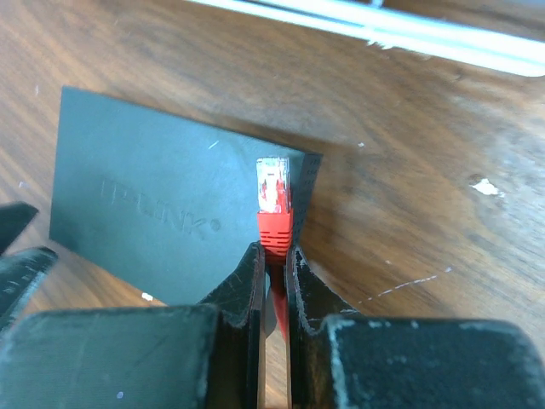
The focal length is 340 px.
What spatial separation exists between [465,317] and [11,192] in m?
0.340

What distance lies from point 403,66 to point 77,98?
192 mm

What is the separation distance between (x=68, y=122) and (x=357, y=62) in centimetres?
18.3

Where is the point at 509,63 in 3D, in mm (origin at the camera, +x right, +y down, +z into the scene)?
(87, -56, 126)

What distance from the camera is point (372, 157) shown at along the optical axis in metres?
0.151

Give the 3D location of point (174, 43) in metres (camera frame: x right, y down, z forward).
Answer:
(-0.059, -0.094, 0.188)

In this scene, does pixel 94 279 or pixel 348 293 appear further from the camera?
pixel 94 279

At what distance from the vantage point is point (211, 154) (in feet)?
0.562

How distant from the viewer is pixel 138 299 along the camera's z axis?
0.226m

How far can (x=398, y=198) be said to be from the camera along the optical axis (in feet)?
0.489

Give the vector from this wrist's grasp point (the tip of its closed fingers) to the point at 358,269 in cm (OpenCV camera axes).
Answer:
(3.9, 1.1, 1.1)

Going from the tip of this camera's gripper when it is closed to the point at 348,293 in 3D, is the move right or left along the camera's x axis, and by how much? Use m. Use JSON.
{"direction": "right", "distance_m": 0.035}

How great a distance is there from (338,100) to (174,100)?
9.6cm

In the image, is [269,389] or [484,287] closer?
[484,287]

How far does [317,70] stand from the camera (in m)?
0.157

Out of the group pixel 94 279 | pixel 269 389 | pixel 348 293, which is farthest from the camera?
pixel 94 279

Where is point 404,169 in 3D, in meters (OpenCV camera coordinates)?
(0.055, -0.017, 0.146)

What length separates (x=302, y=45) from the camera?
0.158 metres

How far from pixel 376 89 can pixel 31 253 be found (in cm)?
19.8

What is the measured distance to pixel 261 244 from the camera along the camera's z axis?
0.456 ft

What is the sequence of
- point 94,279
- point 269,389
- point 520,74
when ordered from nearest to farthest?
point 520,74 → point 269,389 → point 94,279

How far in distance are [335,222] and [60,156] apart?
18.5 cm

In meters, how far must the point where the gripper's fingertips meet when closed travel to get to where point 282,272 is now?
0.016

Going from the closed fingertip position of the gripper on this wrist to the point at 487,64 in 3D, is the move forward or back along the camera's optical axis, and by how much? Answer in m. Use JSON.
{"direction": "back", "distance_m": 0.021}

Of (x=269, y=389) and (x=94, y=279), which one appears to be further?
(x=94, y=279)

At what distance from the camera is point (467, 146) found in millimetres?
135

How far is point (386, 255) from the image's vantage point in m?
0.154
